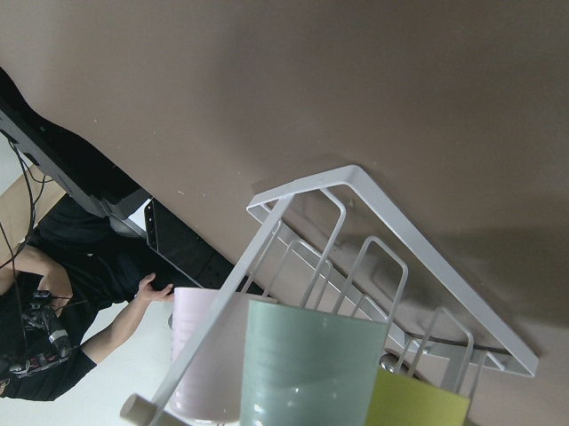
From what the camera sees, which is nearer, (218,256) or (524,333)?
(524,333)

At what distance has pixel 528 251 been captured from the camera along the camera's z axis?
8.62 inches

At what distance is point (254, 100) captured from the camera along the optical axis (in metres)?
0.238

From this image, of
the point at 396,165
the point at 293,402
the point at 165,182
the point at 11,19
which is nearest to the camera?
the point at 293,402

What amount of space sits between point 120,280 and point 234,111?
1.356m

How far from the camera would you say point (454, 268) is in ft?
0.887

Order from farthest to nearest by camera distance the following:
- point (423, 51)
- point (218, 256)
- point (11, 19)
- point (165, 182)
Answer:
point (218, 256), point (165, 182), point (11, 19), point (423, 51)

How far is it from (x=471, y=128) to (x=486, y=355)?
235 mm

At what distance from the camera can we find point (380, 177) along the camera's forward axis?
234 millimetres

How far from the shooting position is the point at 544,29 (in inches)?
5.13

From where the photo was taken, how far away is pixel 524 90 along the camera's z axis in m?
0.150

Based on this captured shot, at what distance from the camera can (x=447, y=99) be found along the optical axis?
0.559ft

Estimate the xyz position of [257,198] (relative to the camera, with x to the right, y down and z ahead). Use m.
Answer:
(-0.022, -0.014, 0.328)

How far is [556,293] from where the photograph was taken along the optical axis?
235mm

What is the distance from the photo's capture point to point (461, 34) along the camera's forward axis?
14.6 centimetres

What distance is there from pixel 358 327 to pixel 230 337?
11.0 centimetres

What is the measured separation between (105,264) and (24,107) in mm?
1089

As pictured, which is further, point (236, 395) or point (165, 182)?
point (165, 182)

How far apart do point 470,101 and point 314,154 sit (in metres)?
0.103

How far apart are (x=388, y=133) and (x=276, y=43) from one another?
69mm

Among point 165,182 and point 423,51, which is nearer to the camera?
point 423,51

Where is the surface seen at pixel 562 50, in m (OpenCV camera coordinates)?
(0.089, -0.053, 0.132)

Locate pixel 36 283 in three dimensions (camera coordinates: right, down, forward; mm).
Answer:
(-832, 228, 1378)
